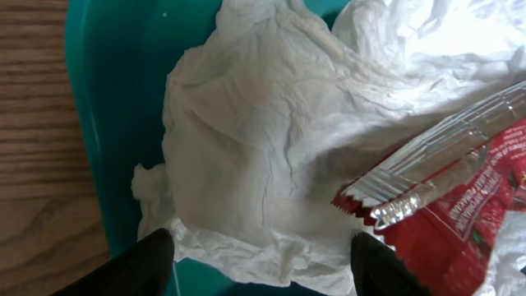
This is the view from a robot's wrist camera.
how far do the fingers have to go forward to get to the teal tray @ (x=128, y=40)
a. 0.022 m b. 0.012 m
a.
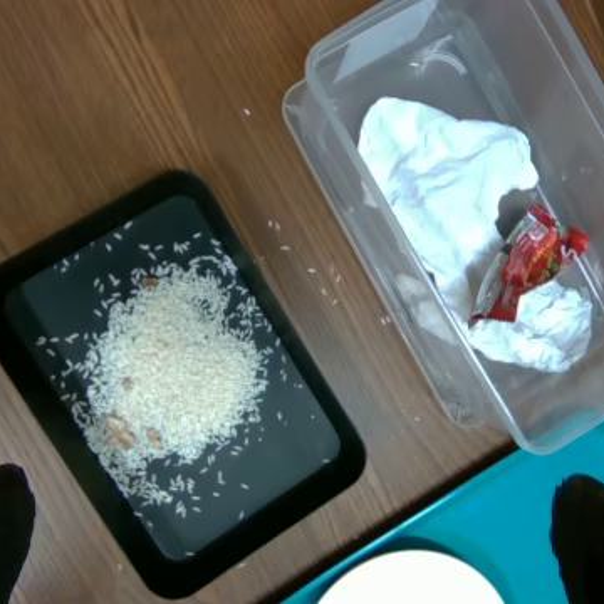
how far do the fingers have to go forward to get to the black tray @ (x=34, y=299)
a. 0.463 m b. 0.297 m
b.
